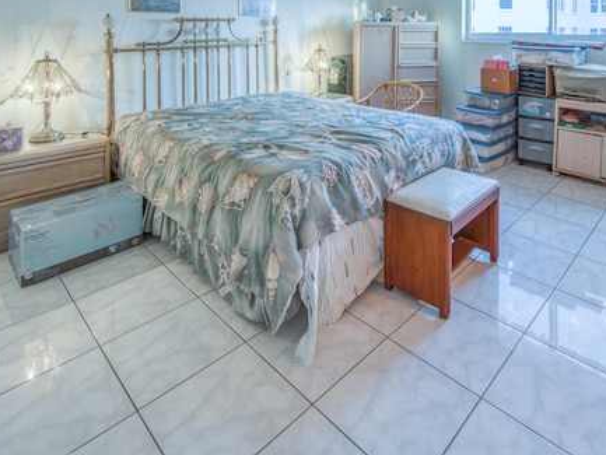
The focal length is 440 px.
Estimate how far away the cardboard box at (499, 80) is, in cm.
421.1
